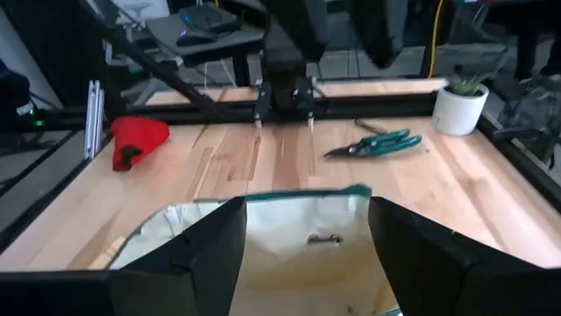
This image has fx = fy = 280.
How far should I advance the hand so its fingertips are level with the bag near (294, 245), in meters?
0.089

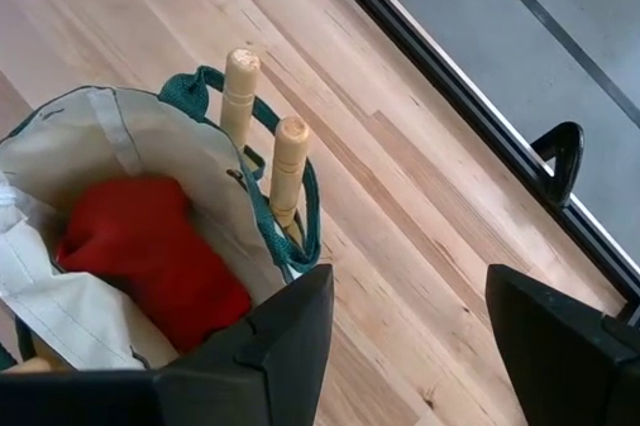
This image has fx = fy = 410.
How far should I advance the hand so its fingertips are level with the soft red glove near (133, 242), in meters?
0.136

